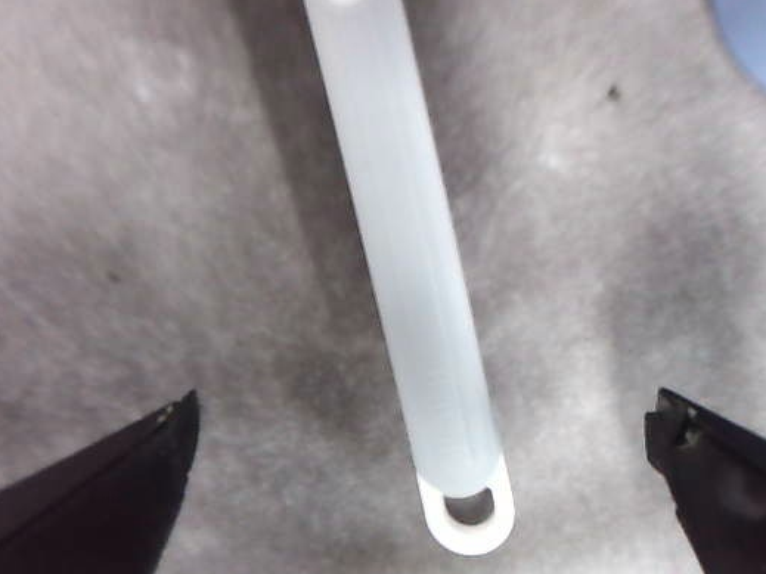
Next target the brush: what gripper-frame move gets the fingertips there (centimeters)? 0.6 cm left; 3.6 cm up; 1.3 cm forward
